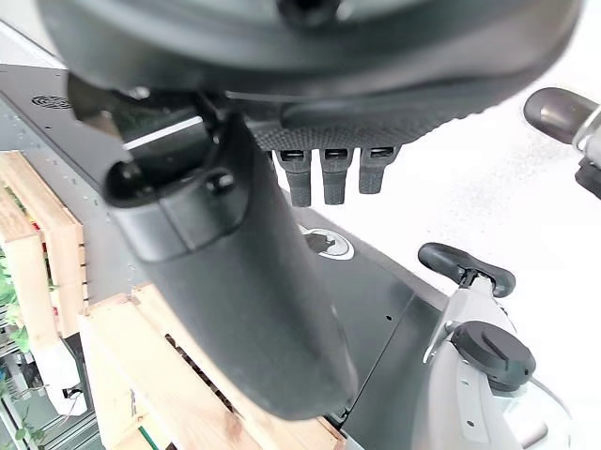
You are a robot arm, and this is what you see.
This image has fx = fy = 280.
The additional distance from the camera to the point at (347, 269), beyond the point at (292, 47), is 23.3 inches.
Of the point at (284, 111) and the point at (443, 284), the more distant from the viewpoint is the point at (443, 284).
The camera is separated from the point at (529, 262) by 21.3 inches.
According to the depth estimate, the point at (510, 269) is 22.1 inches from the camera.
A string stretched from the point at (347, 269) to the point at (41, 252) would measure 25.9 inches.
